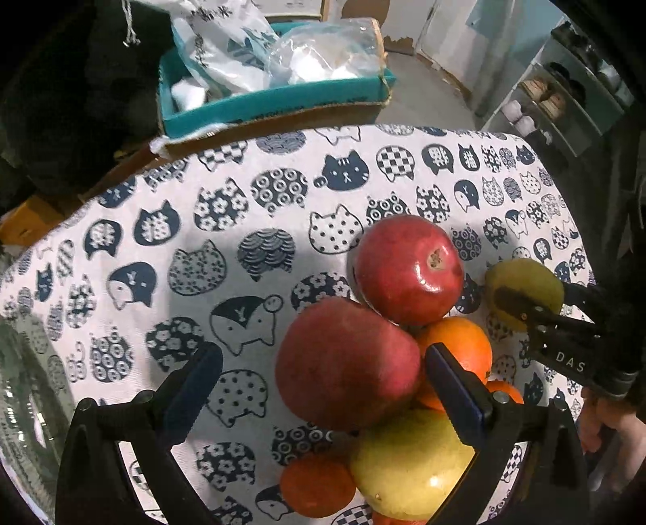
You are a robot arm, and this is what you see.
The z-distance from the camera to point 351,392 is 9.3 cm.
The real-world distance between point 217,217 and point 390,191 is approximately 14.0 cm.
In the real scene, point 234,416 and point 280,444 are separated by 3.5 cm, point to point.
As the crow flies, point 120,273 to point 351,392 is 16.7 cm.
